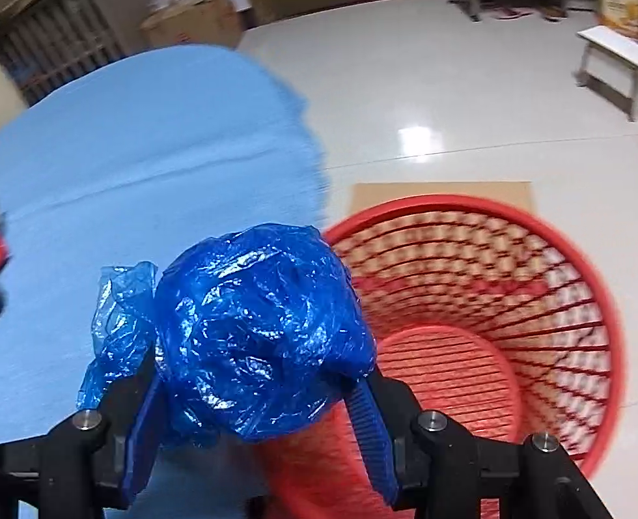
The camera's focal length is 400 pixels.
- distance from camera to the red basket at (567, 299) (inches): 9.5
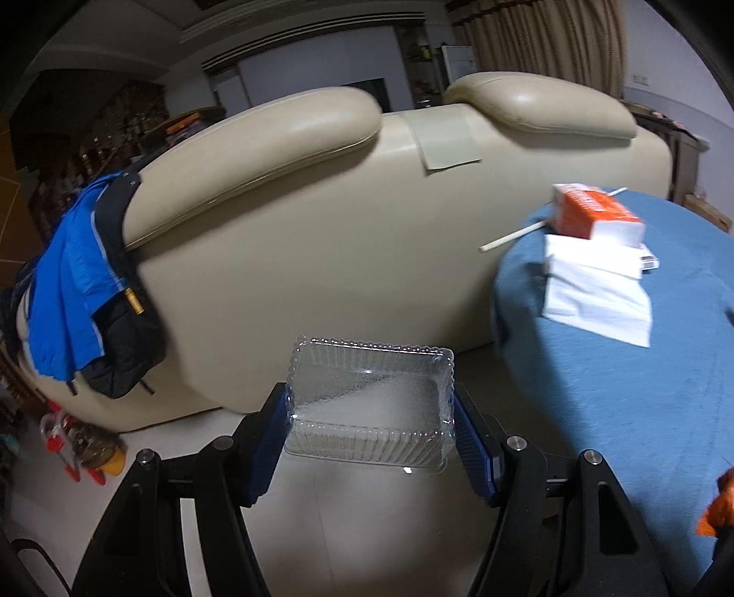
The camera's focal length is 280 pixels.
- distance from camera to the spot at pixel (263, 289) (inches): 18.5
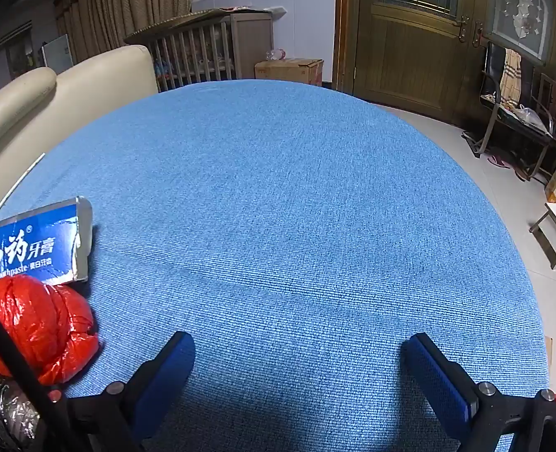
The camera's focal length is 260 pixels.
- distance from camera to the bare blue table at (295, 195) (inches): 6.9
